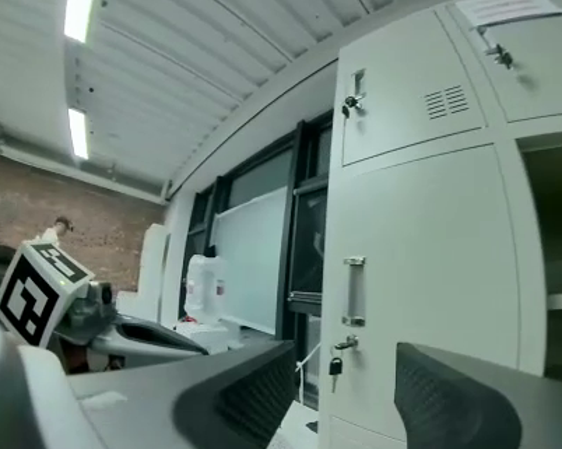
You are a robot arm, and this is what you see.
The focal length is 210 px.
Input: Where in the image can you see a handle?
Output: [352, 293]
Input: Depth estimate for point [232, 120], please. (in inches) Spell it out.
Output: ninety inches
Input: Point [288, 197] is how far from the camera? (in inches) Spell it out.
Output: sixty-five inches
